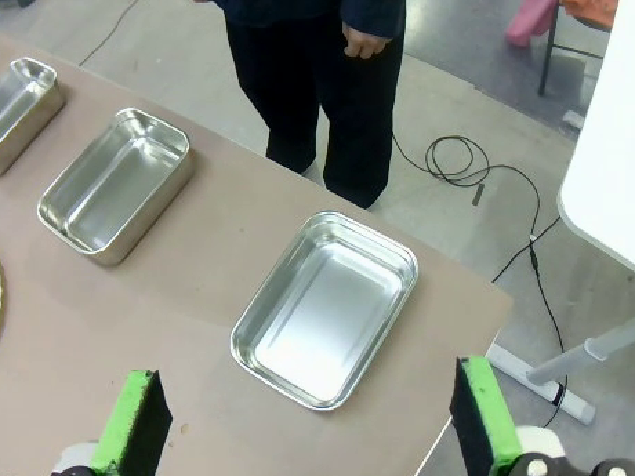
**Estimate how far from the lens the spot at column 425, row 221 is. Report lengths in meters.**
approximately 1.59 metres

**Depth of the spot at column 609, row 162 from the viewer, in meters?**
approximately 0.61 metres

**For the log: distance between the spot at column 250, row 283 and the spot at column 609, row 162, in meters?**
approximately 0.52 metres

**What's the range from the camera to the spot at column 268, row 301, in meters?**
approximately 0.51 metres

